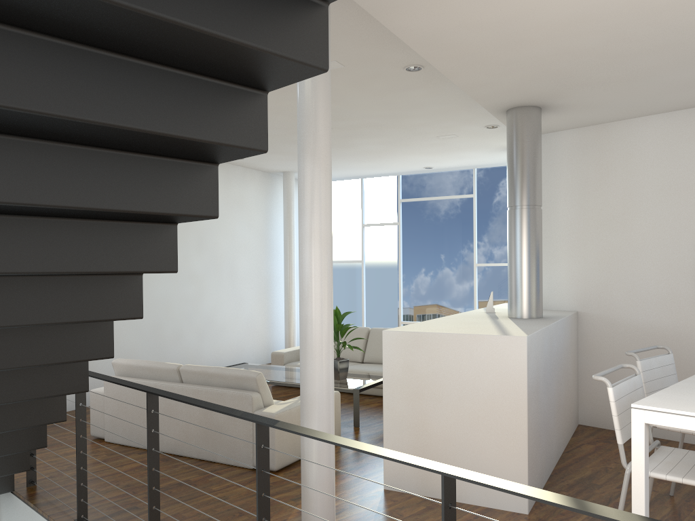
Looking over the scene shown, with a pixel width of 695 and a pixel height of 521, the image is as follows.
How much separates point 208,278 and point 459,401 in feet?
13.8

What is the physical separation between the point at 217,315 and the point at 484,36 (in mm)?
4786

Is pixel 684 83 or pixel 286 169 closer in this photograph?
pixel 684 83

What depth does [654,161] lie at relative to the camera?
13.4ft

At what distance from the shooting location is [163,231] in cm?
198

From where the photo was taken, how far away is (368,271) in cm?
817

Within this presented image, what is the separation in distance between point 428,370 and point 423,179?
5.05m

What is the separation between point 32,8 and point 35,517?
2711mm

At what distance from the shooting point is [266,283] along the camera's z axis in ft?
24.8

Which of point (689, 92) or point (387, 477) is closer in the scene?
point (387, 477)

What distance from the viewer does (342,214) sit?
835 centimetres

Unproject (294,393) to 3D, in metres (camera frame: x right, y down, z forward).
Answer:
(-0.50, 1.11, 5.72)

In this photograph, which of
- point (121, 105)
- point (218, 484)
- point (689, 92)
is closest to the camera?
point (121, 105)

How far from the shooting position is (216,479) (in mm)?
3372

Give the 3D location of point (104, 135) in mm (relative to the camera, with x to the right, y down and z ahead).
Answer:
(-582, -337, 1439)

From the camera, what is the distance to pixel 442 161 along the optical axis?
22.6 feet

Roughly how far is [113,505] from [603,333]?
3.38 m

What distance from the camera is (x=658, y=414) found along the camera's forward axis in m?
1.86

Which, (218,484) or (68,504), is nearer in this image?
(68,504)

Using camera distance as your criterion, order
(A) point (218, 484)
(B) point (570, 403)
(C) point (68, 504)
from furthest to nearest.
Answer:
1. (B) point (570, 403)
2. (A) point (218, 484)
3. (C) point (68, 504)

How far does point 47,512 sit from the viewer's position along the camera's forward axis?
293 centimetres

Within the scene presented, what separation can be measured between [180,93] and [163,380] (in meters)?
2.86

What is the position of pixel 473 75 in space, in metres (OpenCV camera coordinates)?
(0.67, -1.07, 3.22)
